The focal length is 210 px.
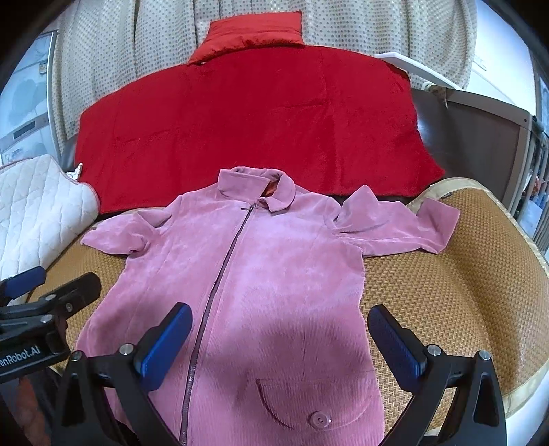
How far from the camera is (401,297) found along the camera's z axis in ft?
0.891

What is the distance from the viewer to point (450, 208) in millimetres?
373

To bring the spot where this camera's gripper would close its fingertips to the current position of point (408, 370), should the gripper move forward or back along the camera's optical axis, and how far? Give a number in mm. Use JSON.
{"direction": "back", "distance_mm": 70}

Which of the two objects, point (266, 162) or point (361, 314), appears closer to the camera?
point (361, 314)

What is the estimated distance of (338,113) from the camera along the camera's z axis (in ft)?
1.761

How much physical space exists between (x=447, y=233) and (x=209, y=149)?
2.214 feet

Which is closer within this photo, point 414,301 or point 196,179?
point 414,301

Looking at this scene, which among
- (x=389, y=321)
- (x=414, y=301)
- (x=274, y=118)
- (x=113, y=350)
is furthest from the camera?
(x=274, y=118)

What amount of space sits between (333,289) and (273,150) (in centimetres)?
45.2

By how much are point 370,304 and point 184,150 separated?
62.1cm

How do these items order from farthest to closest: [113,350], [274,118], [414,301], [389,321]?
[274,118], [414,301], [113,350], [389,321]

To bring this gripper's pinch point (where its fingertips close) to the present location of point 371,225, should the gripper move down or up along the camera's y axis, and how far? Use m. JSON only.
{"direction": "up", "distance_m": 0.059}

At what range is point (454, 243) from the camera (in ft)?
1.147

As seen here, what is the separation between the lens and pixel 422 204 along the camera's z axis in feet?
1.458

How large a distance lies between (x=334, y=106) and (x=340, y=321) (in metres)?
0.586

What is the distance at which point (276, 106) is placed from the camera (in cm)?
53.0

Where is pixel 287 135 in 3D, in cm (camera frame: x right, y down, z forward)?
(2.7, -29.7, 56.3)

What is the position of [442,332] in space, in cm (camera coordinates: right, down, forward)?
(24.1, 13.9, 21.5)

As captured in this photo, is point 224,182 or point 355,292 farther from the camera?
point 224,182

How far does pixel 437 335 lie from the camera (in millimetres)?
214

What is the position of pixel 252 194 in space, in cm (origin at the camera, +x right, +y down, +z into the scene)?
(-5.8, -9.9, 47.5)

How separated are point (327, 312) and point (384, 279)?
122 mm

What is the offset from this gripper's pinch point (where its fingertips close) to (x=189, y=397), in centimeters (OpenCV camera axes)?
(-9.1, 12.5, 2.5)

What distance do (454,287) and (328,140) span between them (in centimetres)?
51.0

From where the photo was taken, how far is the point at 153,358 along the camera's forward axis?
6.2cm

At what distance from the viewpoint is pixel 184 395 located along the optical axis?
15.4 cm

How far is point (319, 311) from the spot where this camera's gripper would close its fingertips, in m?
0.143
